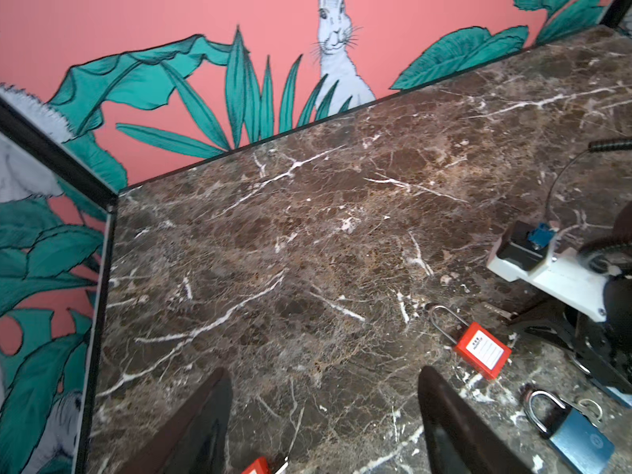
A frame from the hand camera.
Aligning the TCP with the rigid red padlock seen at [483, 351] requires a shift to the right.
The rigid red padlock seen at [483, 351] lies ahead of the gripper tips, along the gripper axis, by 6 in.
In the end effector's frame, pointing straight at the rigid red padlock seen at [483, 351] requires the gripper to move down.
